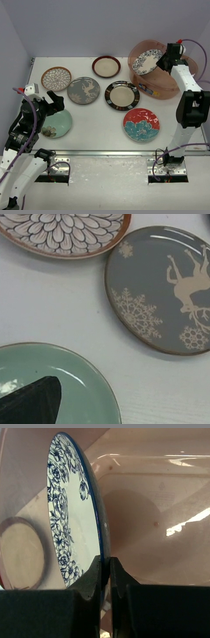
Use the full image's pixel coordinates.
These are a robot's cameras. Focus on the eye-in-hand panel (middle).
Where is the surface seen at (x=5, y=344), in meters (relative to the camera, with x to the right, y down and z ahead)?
(-0.115, 0.031, 0.410)

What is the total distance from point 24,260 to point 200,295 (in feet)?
0.832

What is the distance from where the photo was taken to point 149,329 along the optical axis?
443mm

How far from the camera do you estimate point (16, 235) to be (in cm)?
45.4

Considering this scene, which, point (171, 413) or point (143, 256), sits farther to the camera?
point (143, 256)

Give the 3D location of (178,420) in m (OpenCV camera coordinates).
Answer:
(0.095, 0.132, 0.406)

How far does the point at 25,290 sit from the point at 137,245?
174mm

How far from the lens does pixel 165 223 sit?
0.539m

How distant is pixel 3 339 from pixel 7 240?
14.1 cm

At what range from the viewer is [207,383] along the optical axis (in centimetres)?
43.3

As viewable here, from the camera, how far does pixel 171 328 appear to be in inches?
17.78

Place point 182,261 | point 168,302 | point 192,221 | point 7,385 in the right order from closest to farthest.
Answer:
point 7,385
point 168,302
point 182,261
point 192,221

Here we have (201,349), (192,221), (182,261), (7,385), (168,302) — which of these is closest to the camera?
(7,385)

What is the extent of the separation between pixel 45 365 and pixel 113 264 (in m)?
0.171

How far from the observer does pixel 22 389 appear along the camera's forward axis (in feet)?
0.424

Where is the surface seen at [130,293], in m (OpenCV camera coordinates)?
(0.037, -0.036, 0.462)

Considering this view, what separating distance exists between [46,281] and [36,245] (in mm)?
50

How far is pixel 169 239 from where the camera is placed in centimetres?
51.7

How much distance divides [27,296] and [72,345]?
0.085m

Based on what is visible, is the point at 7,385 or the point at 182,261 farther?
the point at 182,261

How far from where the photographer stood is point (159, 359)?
43.6cm

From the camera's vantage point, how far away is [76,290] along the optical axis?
45.6 centimetres
